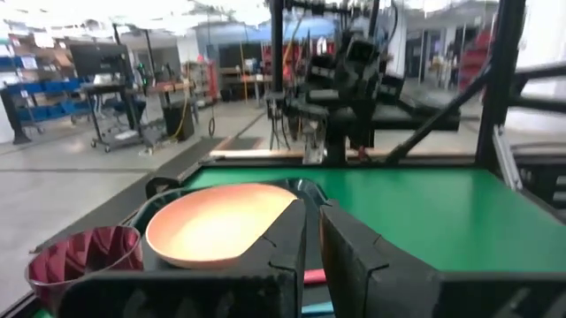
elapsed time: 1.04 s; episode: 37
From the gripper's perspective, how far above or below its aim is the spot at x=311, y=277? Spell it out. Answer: down by two hundred twelve millimetres
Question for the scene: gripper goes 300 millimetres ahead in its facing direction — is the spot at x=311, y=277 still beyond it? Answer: no
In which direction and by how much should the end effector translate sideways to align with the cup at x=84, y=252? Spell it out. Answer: left by two hundred twenty-five millimetres
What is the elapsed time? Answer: 1.04 s
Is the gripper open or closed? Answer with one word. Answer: Closed
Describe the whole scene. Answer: A robot gripper reaches over a green tabletop, with a peach-colored plate or bowl and a dark red cup on the left. Black frames and robotic equipment stand at the far side of the table. Behind them is a bright workshop with shelves, blue bins and carts on a grey floor.
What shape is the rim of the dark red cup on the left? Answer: Round
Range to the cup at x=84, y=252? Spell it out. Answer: three hundred one millimetres
